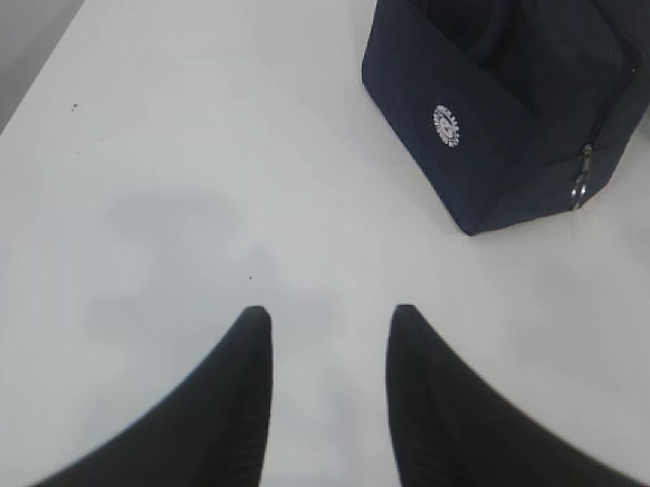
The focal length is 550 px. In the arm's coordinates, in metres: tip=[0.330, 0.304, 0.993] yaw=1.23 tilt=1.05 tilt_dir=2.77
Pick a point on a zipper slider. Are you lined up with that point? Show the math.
Zipper slider: at (579, 193)
Going straight down, the gripper lands: below the picture
Offset right in the picture ~ 0.174 m
Offset up in the picture ~ 0.182 m
Picture right, in the arm's axes = (cos(yaw), sin(yaw)) = (cos(1.23), sin(1.23)) = (0.334, 0.942)
Picture up, in the arm's axes = (-sin(yaw), cos(yaw)) = (-0.942, 0.334)
Move = offset right * picture right + offset up * picture up = 0.174 * (0.334, 0.942) + 0.182 * (-0.942, 0.334) = (-0.113, 0.225) m
Goal = tip + move = (0.330, 0.304) + (-0.113, 0.225) = (0.217, 0.529) m
Length of the move = sqrt((-0.113)**2 + 0.225**2) = 0.252 m
Lined up (within 0.02 m)? 0.252 >= 0.02, so no
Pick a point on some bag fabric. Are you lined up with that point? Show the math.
Bag fabric: at (514, 67)
Going straight down, the gripper lands: below the picture
Offset right in the picture ~ 0.108 m
Offset up in the picture ~ 0.199 m
Picture right, in the arm's axes = (cos(yaw), sin(yaw)) = (cos(1.23), sin(1.23)) = (0.334, 0.942)
Picture up, in the arm's axes = (-sin(yaw), cos(yaw)) = (-0.942, 0.334)
Move = offset right * picture right + offset up * picture up = 0.108 * (0.334, 0.942) + 0.199 * (-0.942, 0.334) = (-0.151, 0.168) m
Goal = tip + move = (0.330, 0.304) + (-0.151, 0.168) = (0.179, 0.472) m
Length of the move = sqrt((-0.151)**2 + 0.168**2) = 0.226 m
Lined up (within 0.02 m)? 0.226 >= 0.02, so no
